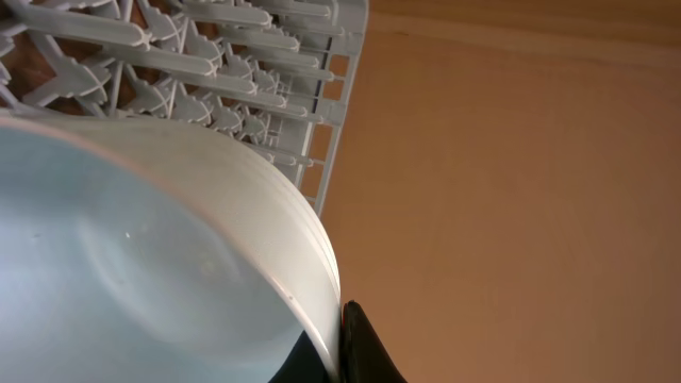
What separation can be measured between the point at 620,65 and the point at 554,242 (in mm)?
247

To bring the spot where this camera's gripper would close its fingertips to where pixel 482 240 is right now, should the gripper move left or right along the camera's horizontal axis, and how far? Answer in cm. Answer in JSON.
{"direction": "right", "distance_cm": 21.2}

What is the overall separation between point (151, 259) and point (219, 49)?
0.234m

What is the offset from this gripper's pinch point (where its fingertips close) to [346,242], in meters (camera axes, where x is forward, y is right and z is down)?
(0.460, 0.015, 0.048)

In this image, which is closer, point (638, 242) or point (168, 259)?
point (168, 259)

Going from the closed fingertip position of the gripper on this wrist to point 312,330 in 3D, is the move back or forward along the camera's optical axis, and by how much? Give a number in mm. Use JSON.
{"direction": "back", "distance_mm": 29}

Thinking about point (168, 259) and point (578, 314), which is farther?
point (578, 314)

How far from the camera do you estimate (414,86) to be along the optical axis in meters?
0.527

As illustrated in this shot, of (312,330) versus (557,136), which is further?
(557,136)

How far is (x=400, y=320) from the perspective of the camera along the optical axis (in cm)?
53.1

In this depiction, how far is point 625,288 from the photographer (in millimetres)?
448

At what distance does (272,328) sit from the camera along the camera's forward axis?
0.126m

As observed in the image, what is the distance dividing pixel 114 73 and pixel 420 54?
1.380 feet

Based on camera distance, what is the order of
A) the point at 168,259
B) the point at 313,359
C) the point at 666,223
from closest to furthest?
the point at 313,359 → the point at 168,259 → the point at 666,223

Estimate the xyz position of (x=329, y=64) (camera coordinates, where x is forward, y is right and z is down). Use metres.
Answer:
(0.462, -0.010, -0.169)

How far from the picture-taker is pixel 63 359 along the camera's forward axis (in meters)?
0.116

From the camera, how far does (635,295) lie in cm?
44.4

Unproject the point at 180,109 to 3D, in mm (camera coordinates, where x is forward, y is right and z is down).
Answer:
(296, -135, -70)

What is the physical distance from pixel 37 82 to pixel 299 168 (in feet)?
0.971

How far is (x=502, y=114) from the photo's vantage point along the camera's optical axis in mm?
492

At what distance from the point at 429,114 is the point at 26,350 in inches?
19.82

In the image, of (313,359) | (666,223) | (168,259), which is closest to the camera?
(313,359)

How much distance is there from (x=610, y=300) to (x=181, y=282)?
540 mm

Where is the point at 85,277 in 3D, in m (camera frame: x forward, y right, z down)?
(0.124, -0.091, 0.031)

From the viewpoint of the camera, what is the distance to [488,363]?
49.4 centimetres

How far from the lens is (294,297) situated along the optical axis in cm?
6.8

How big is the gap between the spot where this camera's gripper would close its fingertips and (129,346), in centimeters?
9.1
